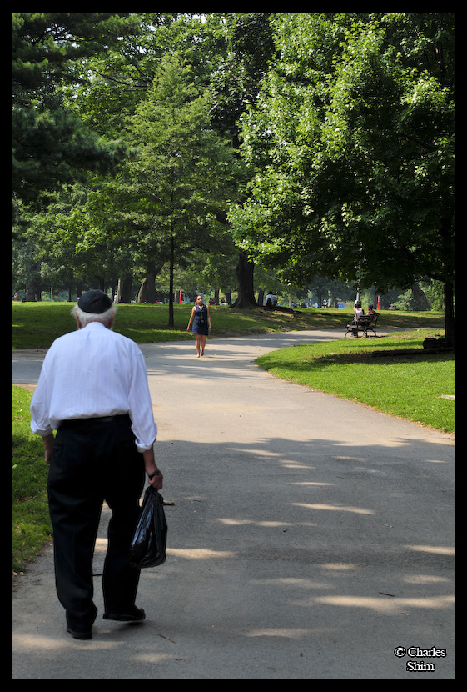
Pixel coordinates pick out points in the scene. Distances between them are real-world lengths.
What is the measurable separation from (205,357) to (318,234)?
15.9 ft

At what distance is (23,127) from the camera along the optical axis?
13.2 m

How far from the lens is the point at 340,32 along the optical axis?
18.4 meters

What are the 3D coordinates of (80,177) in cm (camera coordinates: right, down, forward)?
(-387, -426, 1720)

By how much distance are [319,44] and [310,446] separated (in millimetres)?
14279

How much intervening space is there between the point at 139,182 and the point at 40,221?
12.4 m

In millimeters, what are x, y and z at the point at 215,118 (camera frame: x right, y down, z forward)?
(-961, -11900, 35719)

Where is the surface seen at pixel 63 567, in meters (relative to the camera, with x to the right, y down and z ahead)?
(-0.93, 1.21, 3.72)

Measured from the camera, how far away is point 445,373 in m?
14.9

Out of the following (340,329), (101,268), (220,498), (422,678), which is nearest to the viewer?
(422,678)

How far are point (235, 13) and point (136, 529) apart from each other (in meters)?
32.6

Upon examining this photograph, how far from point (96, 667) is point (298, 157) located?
52.1ft

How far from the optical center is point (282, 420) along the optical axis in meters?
10.3

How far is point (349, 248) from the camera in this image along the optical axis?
17.5 m

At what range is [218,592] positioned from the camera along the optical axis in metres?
4.28

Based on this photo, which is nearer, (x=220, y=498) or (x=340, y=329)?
(x=220, y=498)

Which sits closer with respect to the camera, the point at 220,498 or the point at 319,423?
the point at 220,498

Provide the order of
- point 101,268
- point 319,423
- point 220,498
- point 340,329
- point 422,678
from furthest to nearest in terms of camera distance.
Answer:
point 101,268, point 340,329, point 319,423, point 220,498, point 422,678

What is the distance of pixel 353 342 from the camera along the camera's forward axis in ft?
85.5

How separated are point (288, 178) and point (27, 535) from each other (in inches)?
578

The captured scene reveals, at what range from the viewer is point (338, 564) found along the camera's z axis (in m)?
4.77

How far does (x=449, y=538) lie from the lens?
5348 millimetres

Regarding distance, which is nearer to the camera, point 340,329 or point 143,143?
point 143,143
